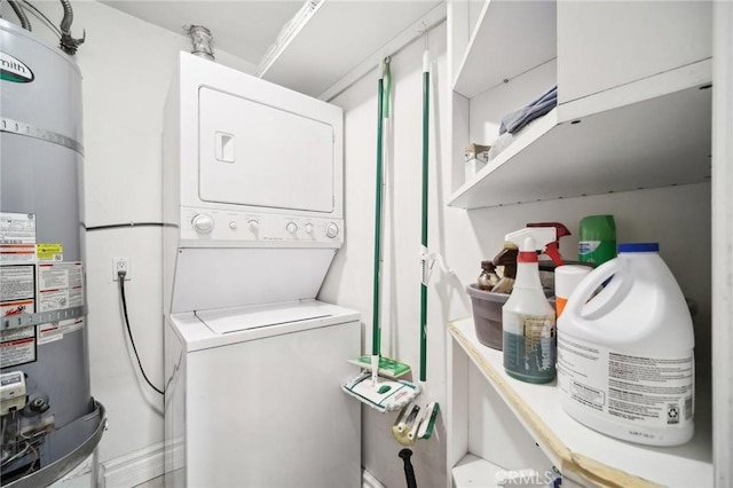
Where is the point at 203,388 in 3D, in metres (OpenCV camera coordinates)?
(-0.66, 0.59, 1.17)

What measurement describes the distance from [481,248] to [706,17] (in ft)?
3.05

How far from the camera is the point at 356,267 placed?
1.82 metres

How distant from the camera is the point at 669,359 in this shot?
379 mm

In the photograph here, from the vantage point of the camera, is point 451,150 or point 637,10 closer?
point 637,10

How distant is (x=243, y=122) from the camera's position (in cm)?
149

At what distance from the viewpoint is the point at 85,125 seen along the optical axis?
1.66 m

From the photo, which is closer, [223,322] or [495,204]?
[495,204]

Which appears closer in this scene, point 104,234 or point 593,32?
point 593,32

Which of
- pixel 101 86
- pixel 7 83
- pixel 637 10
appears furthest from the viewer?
pixel 101 86

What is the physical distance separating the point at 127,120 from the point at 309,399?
6.54 ft

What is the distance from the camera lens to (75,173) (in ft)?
4.20

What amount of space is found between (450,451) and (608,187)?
106 centimetres

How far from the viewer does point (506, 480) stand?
0.98 m

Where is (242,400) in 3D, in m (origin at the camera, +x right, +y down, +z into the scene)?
(-0.54, 0.68, 1.25)

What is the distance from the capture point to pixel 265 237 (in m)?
1.54

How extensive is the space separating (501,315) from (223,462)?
4.17 ft

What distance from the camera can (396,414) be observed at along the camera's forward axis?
1579 mm

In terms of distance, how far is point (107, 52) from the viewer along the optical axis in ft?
5.66

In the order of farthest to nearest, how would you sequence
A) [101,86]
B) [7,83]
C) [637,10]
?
[101,86] > [7,83] > [637,10]

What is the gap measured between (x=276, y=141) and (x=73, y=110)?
2.83 feet

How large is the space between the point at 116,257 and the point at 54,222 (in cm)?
65

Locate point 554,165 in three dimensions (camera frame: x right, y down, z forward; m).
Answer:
(0.41, -0.17, 0.63)
